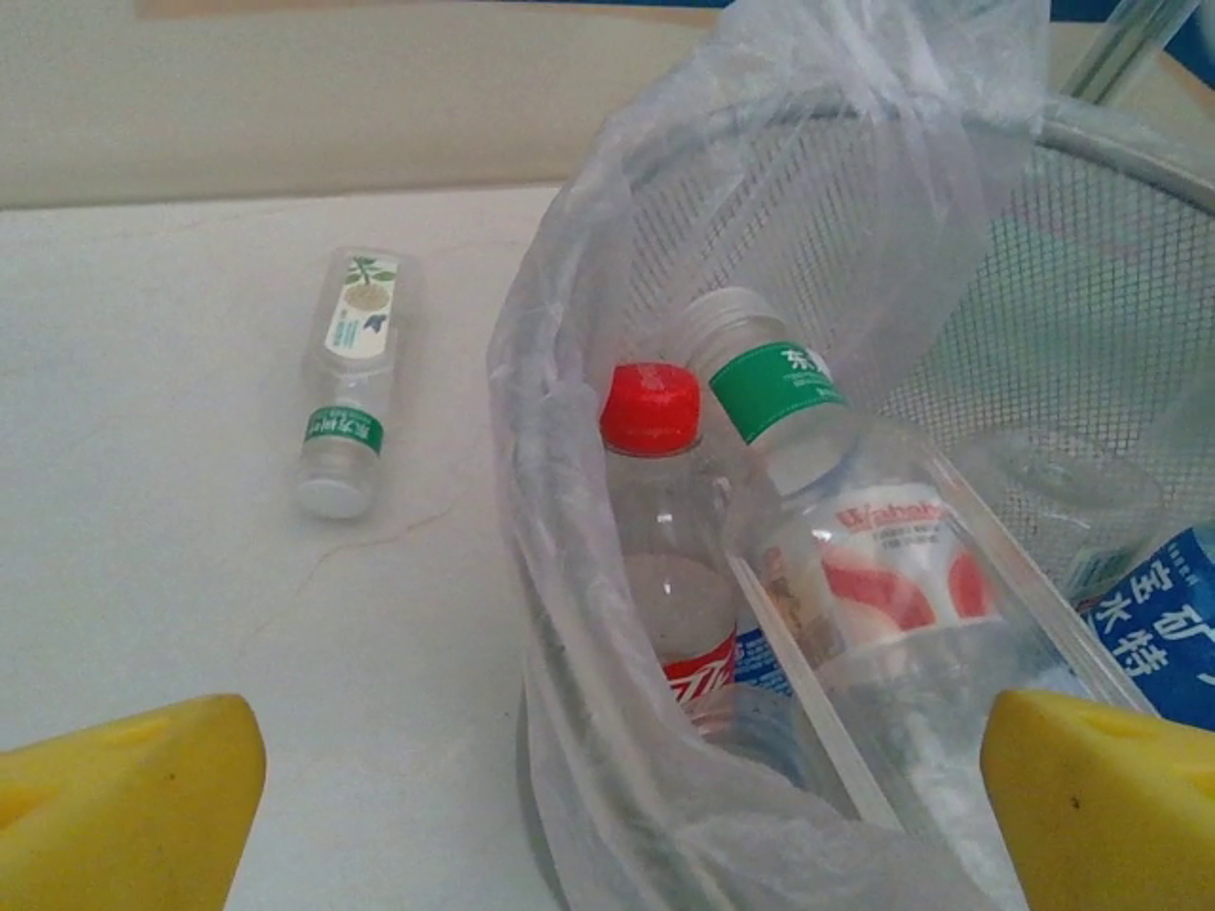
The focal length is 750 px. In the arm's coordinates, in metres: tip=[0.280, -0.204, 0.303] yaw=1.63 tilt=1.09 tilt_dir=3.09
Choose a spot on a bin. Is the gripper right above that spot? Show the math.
Bin: at (1064, 285)
Spot straight below the gripper: (612, 743)
Offset right in the picture ~ 0.165 m
Offset up in the picture ~ 0.169 m
Picture right, in the arm's axes = (cos(yaw), sin(yaw)) = (cos(1.63), sin(1.63)) = (-0.059, 0.998)
Picture up, in the arm's axes = (-sin(yaw), cos(yaw)) = (-0.998, -0.059)
Move = offset right * picture right + offset up * picture up = 0.165 * (-0.059, 0.998) + 0.169 * (-0.998, -0.059) = (-0.178, 0.155) m
Goal = tip + move = (0.280, -0.204) + (-0.178, 0.155) = (0.102, -0.049) m
Distance to move = sqrt((-0.178)**2 + 0.155**2) = 0.236 m
Lined up (within 0.02 m)? 0.236 >= 0.02, so no
